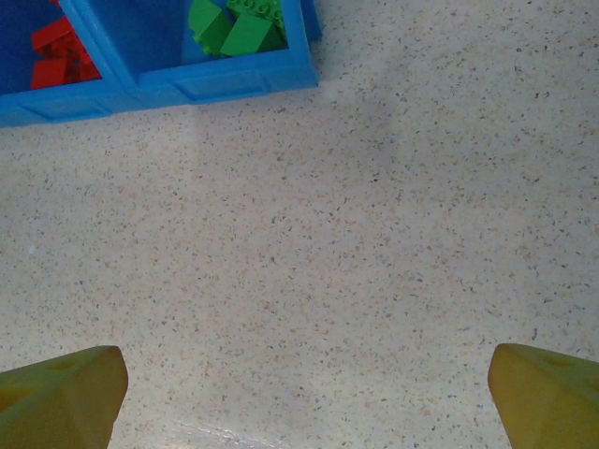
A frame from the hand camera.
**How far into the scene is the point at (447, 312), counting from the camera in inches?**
Seen from the camera, the point at (447, 312) lies at a depth of 10.1 in.

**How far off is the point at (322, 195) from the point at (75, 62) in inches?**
The distance from the point at (75, 62) to the point at (322, 195) is 11.0 in.

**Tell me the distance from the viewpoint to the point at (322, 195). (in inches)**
From where the picture was taken, the point at (322, 195) is about 11.6 in away.

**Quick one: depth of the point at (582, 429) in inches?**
In this image, the depth of the point at (582, 429) is roughly 2.5 in.

